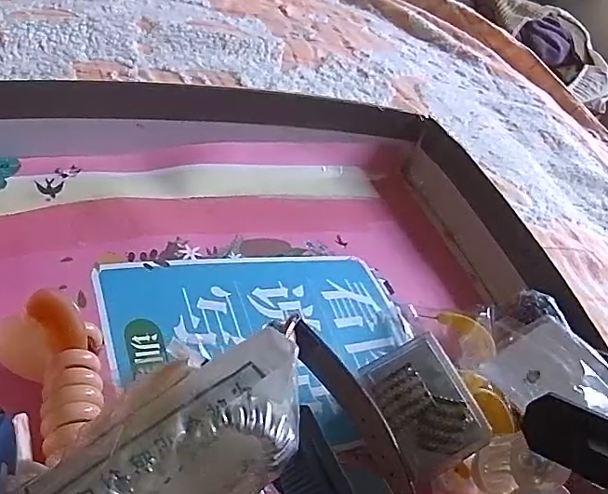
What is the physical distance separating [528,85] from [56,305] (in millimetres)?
580

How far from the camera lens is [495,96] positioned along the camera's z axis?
1.767 ft

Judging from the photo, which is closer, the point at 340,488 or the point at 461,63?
the point at 340,488

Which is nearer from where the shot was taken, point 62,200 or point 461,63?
point 62,200

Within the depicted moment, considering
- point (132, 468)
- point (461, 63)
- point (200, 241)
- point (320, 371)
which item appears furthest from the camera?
point (461, 63)

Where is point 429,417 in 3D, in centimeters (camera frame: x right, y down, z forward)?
(4.3, 5.3, 17.8)

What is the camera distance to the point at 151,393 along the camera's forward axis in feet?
0.32

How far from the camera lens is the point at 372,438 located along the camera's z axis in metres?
0.18

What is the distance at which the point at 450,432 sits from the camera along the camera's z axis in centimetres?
17.5

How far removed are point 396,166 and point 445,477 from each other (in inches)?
7.39

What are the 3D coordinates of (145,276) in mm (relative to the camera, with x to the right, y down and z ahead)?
(-57, 11, 201)

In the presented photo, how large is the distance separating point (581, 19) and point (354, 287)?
188.0cm

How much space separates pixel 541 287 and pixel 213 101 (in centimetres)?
18.0

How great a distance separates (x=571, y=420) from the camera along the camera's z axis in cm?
15.1

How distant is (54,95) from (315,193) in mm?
133

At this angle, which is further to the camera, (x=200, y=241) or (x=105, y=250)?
(x=200, y=241)

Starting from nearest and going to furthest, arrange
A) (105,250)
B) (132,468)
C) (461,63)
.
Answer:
1. (132,468)
2. (105,250)
3. (461,63)

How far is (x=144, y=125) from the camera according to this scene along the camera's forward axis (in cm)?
24.6

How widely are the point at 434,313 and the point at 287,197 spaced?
87 mm

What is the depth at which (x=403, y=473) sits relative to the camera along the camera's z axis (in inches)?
6.73

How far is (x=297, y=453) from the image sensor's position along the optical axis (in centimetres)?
10.2

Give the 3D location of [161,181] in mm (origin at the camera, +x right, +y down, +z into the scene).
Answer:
(-62, -29, 247)

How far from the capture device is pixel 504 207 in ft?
0.95
